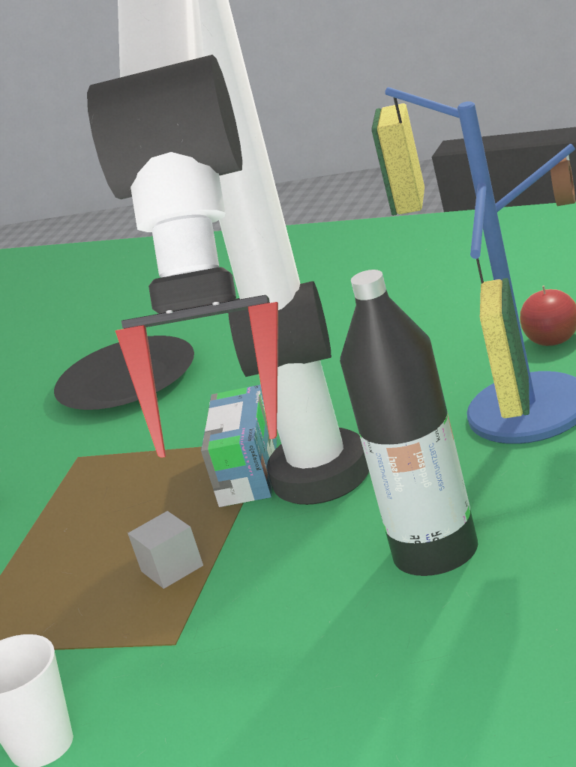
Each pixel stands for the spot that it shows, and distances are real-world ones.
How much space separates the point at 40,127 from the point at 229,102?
4.393 meters

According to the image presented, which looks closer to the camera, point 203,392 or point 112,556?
point 112,556

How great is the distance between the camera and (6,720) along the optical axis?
1.436 metres

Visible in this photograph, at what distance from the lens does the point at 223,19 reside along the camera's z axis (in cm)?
159.1

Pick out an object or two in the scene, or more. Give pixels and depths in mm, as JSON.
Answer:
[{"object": "sponge", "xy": [505, 347], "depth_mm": 1499}, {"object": "plate", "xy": [112, 377], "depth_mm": 2151}]

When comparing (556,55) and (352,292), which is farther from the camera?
(556,55)

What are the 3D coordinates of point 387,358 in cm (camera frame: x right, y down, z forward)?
(9.2, -2.3, 147.4)

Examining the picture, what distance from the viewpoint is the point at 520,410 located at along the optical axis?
153.1 cm

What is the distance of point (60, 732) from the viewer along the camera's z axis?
4.820 ft

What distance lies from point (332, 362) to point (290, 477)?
0.326 m

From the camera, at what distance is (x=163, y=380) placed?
209.6 centimetres

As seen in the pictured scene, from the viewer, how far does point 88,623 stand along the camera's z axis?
165.5 centimetres

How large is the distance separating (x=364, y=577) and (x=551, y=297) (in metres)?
0.481

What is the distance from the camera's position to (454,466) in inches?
60.94

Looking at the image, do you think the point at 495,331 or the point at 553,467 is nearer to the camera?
the point at 495,331

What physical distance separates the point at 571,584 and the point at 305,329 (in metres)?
0.383

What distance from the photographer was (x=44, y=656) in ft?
4.879

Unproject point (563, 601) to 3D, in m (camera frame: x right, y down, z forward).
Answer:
(0.257, 0.203, 1.493)
